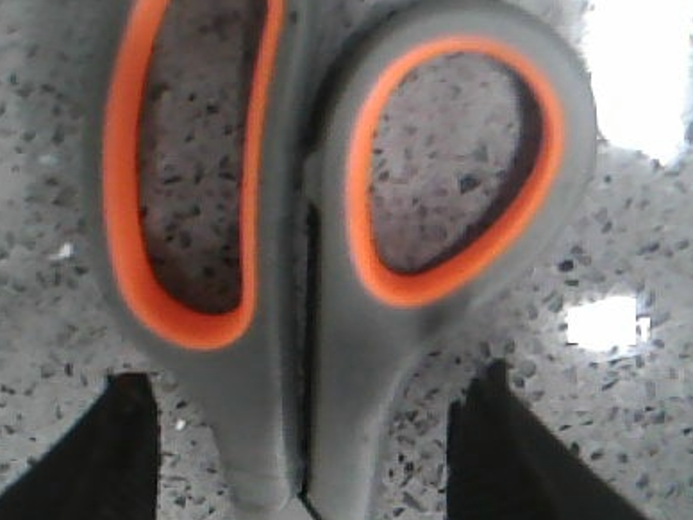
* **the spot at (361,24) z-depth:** 13.8 centimeters
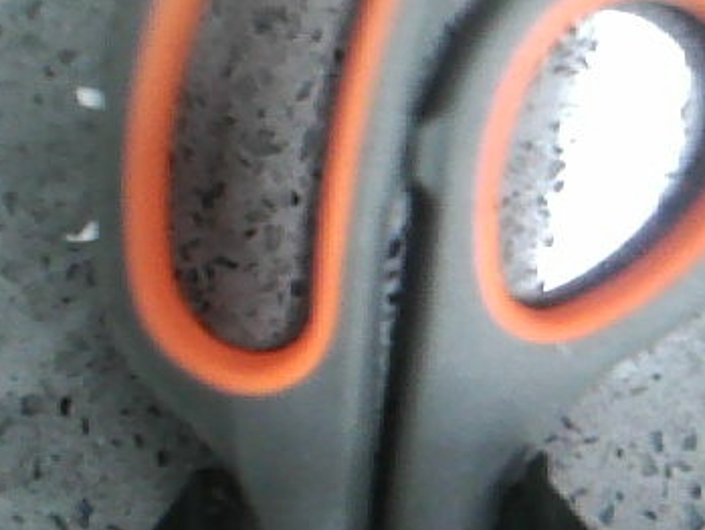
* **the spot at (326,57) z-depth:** 11.8 centimeters
